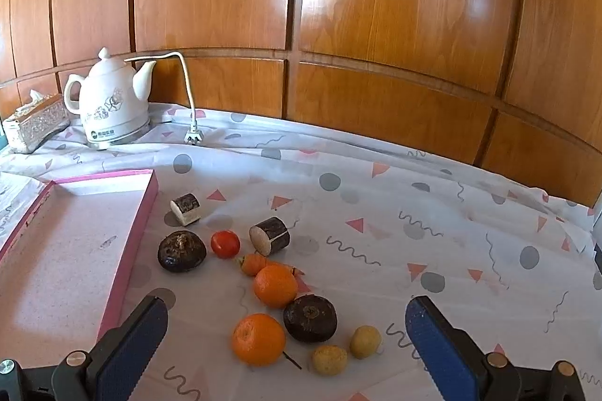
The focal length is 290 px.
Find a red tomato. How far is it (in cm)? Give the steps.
Location: (225, 243)
Opposite edges: (210, 244), (239, 244)
Size in pixels = 239 − 210 = 29 px
Actual size ≈ 3.0 cm
Distance = focal length × actual size ÷ size in pixels = 290 × 3.0 ÷ 29 = 30.0 cm
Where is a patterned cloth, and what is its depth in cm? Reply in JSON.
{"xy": [387, 223], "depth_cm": 35.8}
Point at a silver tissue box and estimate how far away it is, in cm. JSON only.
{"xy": [44, 111], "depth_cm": 50.3}
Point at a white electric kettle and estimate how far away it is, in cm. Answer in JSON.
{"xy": [112, 107], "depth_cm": 44.6}
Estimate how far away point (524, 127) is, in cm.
38.6
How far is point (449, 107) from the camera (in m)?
0.42
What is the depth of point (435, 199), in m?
0.37
